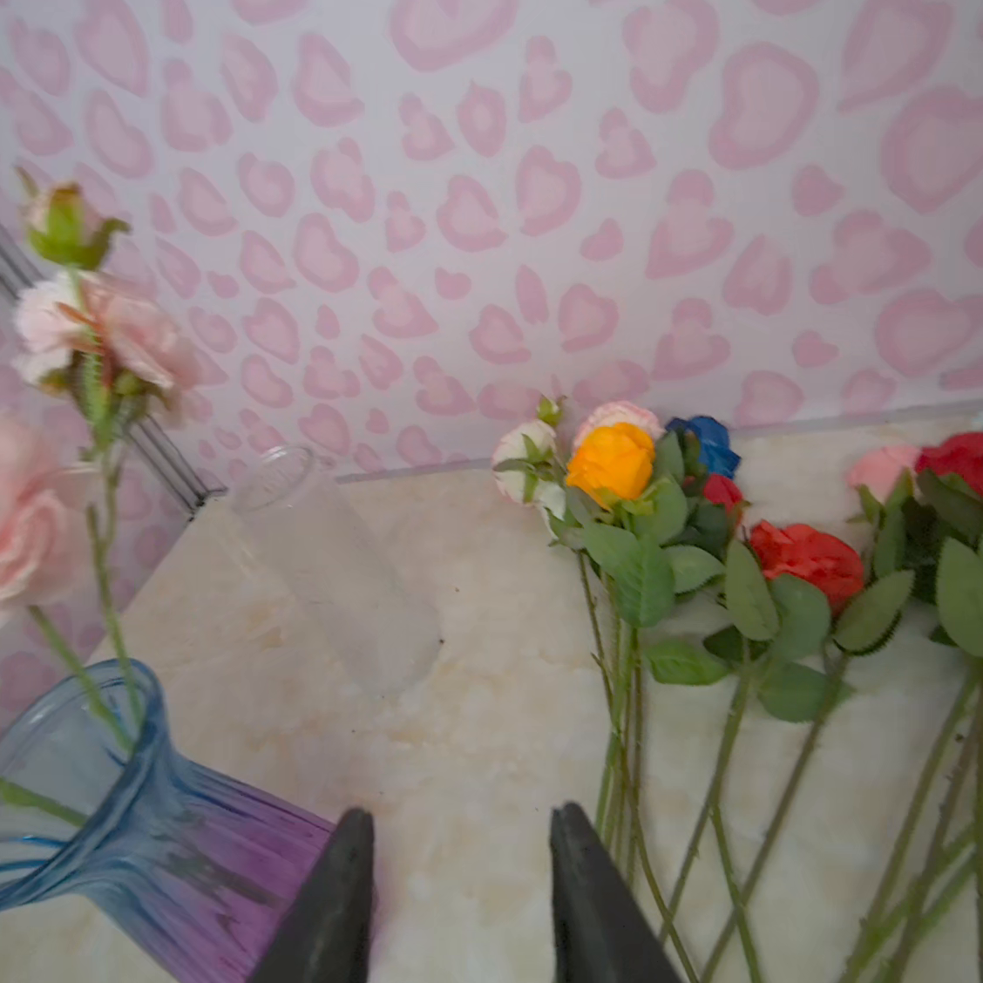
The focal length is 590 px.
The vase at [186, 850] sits 0.229 meters from the gripper's fingertips.
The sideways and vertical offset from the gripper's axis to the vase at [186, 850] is 0.120 meters left and 0.162 meters down.
